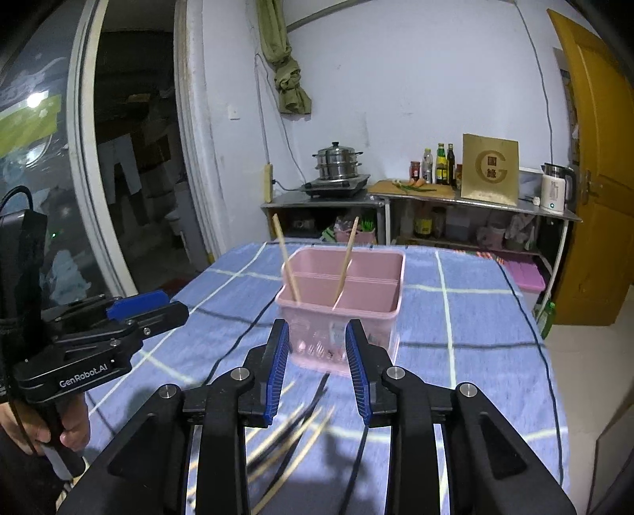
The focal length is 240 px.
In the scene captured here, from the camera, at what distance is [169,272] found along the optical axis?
2353 millimetres

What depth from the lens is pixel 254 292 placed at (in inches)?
20.36

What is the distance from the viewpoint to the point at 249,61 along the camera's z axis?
3.555 ft

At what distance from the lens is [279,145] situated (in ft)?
4.882

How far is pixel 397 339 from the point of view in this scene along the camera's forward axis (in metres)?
0.345

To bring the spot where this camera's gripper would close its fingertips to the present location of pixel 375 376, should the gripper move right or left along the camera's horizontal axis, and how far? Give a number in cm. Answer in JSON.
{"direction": "right", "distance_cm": 2.0}

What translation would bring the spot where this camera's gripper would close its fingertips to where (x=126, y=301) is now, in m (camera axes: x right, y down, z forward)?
(-0.155, -0.008, 0.024)

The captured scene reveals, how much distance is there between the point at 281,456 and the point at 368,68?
6.034 ft

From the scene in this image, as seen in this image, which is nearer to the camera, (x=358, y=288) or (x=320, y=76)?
(x=358, y=288)

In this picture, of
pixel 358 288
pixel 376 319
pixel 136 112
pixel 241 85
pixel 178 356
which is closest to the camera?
pixel 376 319

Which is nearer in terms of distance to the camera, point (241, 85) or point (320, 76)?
point (241, 85)

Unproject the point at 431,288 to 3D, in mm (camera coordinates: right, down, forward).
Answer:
(230, 44, 444)

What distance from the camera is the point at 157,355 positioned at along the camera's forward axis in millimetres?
359

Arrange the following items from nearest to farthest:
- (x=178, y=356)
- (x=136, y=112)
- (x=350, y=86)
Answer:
(x=178, y=356)
(x=350, y=86)
(x=136, y=112)

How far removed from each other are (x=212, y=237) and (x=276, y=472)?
1.320m

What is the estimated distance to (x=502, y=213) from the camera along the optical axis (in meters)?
1.160

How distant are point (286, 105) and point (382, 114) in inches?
25.91

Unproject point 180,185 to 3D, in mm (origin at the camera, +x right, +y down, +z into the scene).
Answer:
(-1088, -648, 1683)

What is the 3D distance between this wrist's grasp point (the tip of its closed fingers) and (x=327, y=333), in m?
0.160

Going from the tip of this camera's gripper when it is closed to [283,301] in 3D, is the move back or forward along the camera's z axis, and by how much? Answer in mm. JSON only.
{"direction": "forward", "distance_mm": 160}

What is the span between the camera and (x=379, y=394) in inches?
2.79

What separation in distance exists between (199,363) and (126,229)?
3.438 m

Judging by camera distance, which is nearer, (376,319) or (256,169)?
(376,319)

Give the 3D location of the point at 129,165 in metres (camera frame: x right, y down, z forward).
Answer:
(-1.989, -1.079, 1.881)

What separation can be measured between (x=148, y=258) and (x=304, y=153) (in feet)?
8.679

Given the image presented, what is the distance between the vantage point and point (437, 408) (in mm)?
63

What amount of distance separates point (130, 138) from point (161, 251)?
170.4 centimetres
